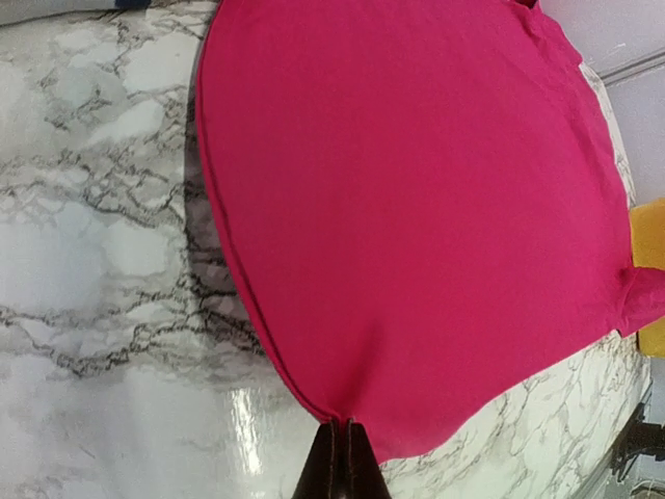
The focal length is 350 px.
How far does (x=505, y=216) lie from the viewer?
0.261m

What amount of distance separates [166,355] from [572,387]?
39.4cm

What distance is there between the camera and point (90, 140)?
0.133 m

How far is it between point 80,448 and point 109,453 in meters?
0.015

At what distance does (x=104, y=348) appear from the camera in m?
0.129

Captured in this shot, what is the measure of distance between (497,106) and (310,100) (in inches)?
7.72

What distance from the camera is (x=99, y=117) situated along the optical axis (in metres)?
0.136

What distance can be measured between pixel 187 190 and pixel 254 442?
0.128 metres

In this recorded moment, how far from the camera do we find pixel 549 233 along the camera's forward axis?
0.294 m

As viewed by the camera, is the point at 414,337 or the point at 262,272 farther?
the point at 414,337

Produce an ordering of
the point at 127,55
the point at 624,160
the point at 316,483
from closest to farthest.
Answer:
the point at 316,483 < the point at 127,55 < the point at 624,160

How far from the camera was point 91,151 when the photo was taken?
0.134 metres

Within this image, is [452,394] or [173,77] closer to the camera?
[173,77]

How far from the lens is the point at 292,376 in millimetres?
159

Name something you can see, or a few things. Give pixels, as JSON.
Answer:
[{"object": "yellow tub", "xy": [649, 239]}]

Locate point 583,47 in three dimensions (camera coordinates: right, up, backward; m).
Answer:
(0.498, 0.426, -0.506)

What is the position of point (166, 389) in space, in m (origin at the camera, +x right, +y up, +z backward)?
(-0.079, -0.061, -0.140)

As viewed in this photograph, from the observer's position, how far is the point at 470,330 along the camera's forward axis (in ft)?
0.740
